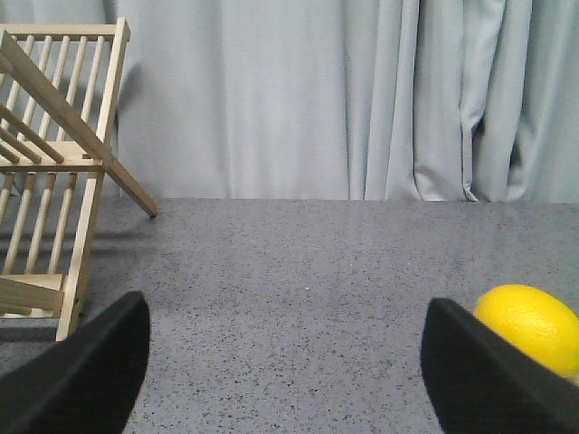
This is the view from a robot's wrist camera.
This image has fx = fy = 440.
Input: So how far away from us is the surface at (x=70, y=113) in this picture in centimeters? Number only.
Output: 39.6
Input: How far away does the surface at (x=532, y=44) sit from the point where this was shot in centimeters? Number only.
Output: 63.6
Input: Checking: how far is the surface at (x=107, y=297) from my camera right now in centimeters? Number only.
Output: 48.7
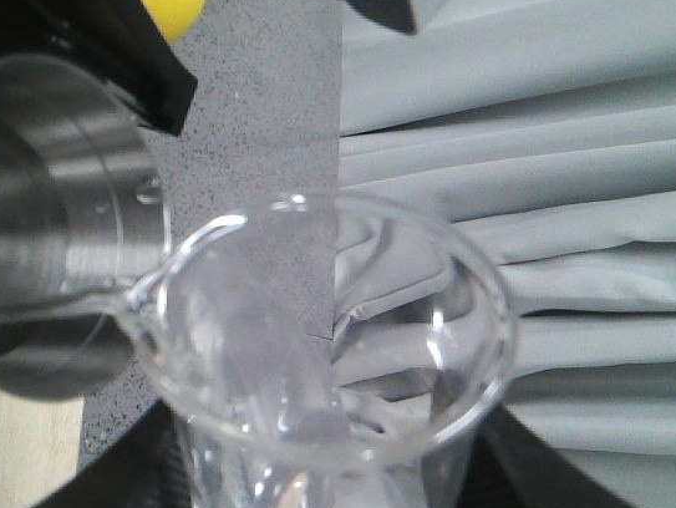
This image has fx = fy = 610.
Input: So how far away from us is the surface at (x=95, y=90) in this picture in centimeters? Number only.
Output: 8.1
Input: How far away does the surface at (x=30, y=257) sit from the point where this was shot in centimeters? Number only.
Output: 8.4
Input: Checking: how far is the surface at (x=532, y=239) from my camera right now in centimeters? Number only.
Output: 49.7
